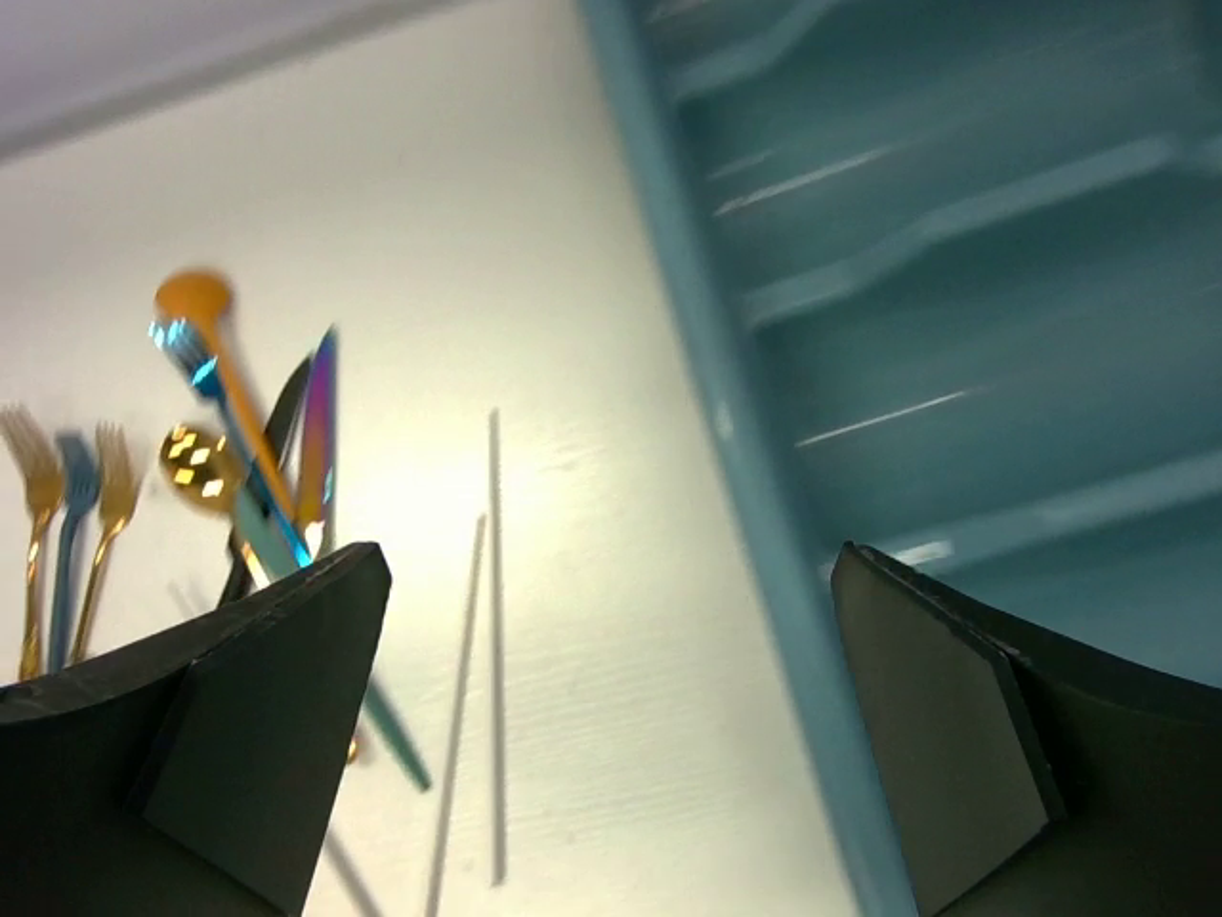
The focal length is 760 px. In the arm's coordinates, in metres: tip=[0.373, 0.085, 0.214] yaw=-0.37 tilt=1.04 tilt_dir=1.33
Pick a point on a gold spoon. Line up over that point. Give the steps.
Gold spoon: at (201, 469)
Spot straight below the gripper: (707, 576)
Offset right in the picture: about -0.275 m
Offset up in the picture: about 0.059 m
Picture right, in the arm's axes = (cos(yaw), sin(yaw)) = (cos(-0.37), sin(-0.37)) = (0.932, -0.362)
Picture up, in the arm's axes = (-sin(yaw), cos(yaw)) = (0.362, 0.932)
Move = offset right * picture right + offset up * picture up = -0.275 * (0.932, -0.362) + 0.059 * (0.362, 0.932) = (-0.235, 0.155) m
Target = tip + move = (0.373, 0.085) + (-0.235, 0.155) = (0.138, 0.240) m
Distance to move = sqrt((-0.235)^2 + 0.155^2) = 0.282 m
Lined up before moving (within 0.02 m)? 0.282 >= 0.02, so no
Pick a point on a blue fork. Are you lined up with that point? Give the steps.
Blue fork: at (83, 478)
Spot straight below the gripper: (707, 576)
Offset right in the picture: about -0.370 m
Offset up in the picture: about 0.058 m
Picture right, in the arm's axes = (cos(yaw), sin(yaw)) = (cos(-0.37), sin(-0.37)) = (0.932, -0.362)
Picture up, in the arm's axes = (-sin(yaw), cos(yaw)) = (0.362, 0.932)
Move = offset right * picture right + offset up * picture up = -0.370 * (0.932, -0.362) + 0.058 * (0.362, 0.932) = (-0.324, 0.188) m
Target = tip + move = (0.373, 0.085) + (-0.324, 0.188) = (0.049, 0.273) m
Distance to move = sqrt((-0.324)^2 + 0.188^2) = 0.375 m
Lined up (within 0.02 m)? 0.375 >= 0.02, so no
